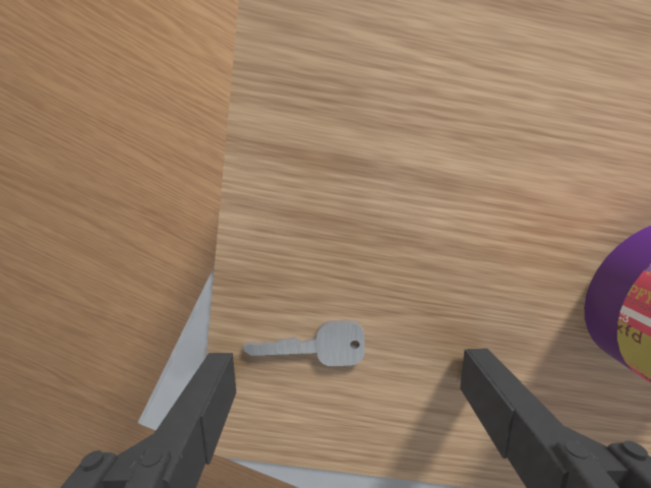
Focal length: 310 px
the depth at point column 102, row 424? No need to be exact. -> 1253 millimeters
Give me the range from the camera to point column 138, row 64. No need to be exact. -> 919 millimeters
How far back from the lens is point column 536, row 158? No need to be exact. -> 112 millimeters
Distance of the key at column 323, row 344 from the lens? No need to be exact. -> 127 millimeters
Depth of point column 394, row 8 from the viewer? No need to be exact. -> 99 millimeters
